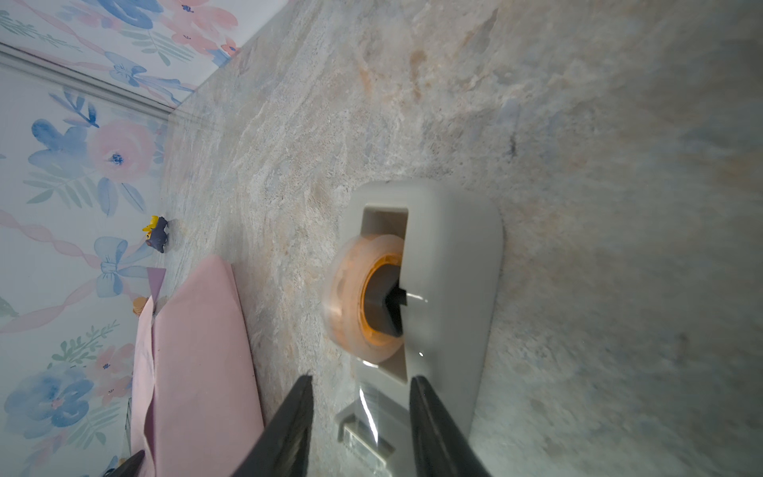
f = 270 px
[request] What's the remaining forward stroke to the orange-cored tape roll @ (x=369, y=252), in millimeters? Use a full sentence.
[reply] Looking down the gripper's axis, the fingertips are behind the orange-cored tape roll @ (x=369, y=252) by 29 mm.
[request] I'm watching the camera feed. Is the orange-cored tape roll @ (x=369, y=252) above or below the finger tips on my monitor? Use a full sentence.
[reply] The orange-cored tape roll @ (x=369, y=252) appears above the finger tips in the camera image.
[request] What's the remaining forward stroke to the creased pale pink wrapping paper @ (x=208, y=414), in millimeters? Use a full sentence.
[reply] Looking down the gripper's axis, the fingertips are behind the creased pale pink wrapping paper @ (x=208, y=414) by 72 mm.
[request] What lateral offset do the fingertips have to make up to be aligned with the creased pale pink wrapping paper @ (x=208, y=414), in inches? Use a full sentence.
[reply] Seen from the wrist camera, the creased pale pink wrapping paper @ (x=208, y=414) is offset from the fingertips by 5.1 in to the left.
